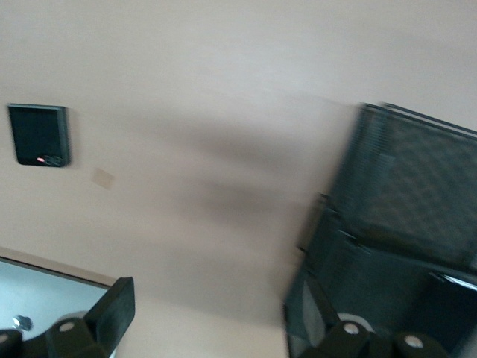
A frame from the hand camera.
Determine whether the small black phone at pixel (39, 126) is narrower than 4 cm. (Y/N)
N
Estimate the camera's range to the small black phone at pixel (39, 126). (in cm) A rough figure will do.
39
